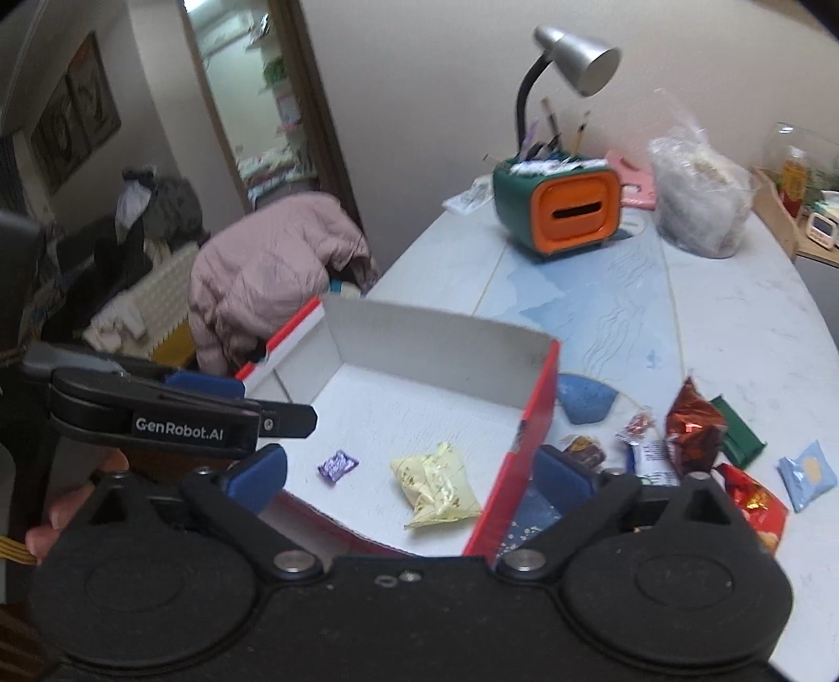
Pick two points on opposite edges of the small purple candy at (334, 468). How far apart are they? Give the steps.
Actual size ≈ 3.7 cm
Edges: (323, 478), (350, 455)
Apparent size = √((350 - 323)² + (478 - 455)²) = 35 px
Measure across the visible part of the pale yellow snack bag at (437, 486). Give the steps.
Actual size ≈ 5.7 cm
Edges: (403, 495), (467, 479)
Apparent size = √((467 - 403)² + (495 - 479)²) = 66 px
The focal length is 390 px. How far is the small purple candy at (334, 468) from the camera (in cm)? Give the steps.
Depth = focal length × actual size / apparent size = 390 × 3.7 / 35 = 41.2 cm
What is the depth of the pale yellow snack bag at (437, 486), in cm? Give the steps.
Depth = focal length × actual size / apparent size = 390 × 5.7 / 66 = 33.7 cm
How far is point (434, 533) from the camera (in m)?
0.316
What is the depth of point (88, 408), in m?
0.094
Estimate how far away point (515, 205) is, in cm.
55.9
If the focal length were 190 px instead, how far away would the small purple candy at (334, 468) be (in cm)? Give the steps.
Depth = focal length × actual size / apparent size = 190 × 3.7 / 35 = 20.1 cm
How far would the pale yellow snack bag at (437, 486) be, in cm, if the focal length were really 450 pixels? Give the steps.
Depth = focal length × actual size / apparent size = 450 × 5.7 / 66 = 38.9 cm
